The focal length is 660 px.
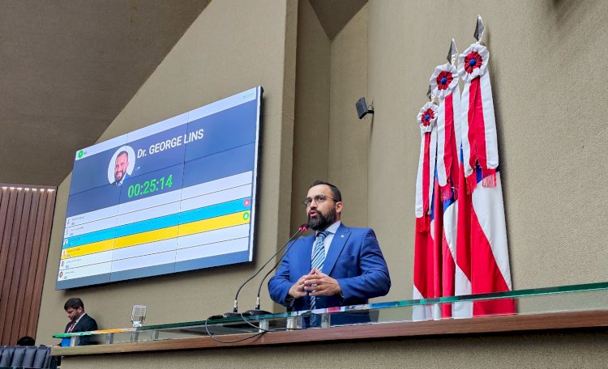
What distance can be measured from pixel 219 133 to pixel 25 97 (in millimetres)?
2873

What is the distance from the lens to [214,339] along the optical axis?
1.87 meters

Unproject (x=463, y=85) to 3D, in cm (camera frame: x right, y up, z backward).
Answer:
(75, 47, -313)

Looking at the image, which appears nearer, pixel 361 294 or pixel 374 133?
pixel 361 294

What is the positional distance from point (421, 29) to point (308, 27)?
66.7 inches

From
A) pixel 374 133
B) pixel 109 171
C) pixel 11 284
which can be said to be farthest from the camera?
pixel 11 284

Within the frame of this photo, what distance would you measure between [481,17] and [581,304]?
2.13m

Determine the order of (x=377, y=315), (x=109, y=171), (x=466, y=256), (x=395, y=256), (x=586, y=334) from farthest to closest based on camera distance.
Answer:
(x=109, y=171), (x=395, y=256), (x=466, y=256), (x=377, y=315), (x=586, y=334)

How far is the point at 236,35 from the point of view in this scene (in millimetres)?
5555

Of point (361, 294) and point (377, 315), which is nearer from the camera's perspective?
point (377, 315)

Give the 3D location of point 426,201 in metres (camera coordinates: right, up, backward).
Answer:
(0.62, -0.09, -3.36)

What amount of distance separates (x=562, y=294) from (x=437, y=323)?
0.28 metres

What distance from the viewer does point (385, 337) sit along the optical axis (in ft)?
4.73

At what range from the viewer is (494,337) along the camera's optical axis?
4.09 ft

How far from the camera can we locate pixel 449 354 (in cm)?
131

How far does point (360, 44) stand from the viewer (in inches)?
215

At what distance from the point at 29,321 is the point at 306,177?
4947mm

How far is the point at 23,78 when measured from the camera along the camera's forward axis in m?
6.74

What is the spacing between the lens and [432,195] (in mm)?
3250

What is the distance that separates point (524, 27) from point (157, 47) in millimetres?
4500

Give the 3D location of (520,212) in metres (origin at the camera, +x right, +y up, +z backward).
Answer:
(0.81, -0.10, -2.46)

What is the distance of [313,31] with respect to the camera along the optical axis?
18.0 feet
